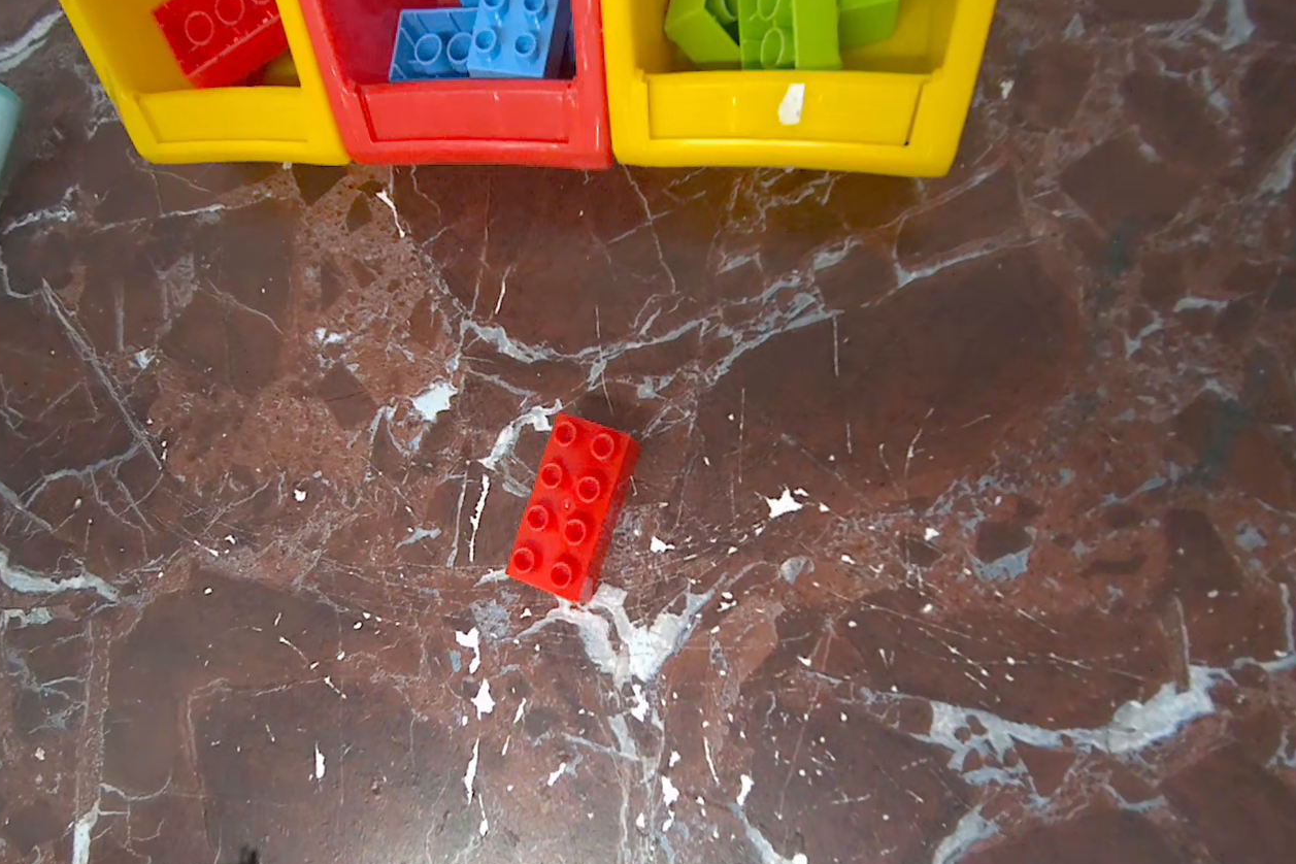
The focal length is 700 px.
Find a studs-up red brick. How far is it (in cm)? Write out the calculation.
Pixel: (587, 462)
Endpoints: (546, 590), (601, 426)
Size in the image = sqrt((601 - 546)^2 + (590 - 426)^2) = 173 px
Physical size: about 6.2 cm
Depth = focal length * physical size / size in the image = 700 * 6.2 / 173 = 25.1 cm
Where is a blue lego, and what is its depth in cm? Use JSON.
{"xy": [435, 32], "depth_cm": 30.7}
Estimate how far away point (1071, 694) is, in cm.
23.2
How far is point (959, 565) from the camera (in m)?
0.25
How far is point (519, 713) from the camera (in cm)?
28.4
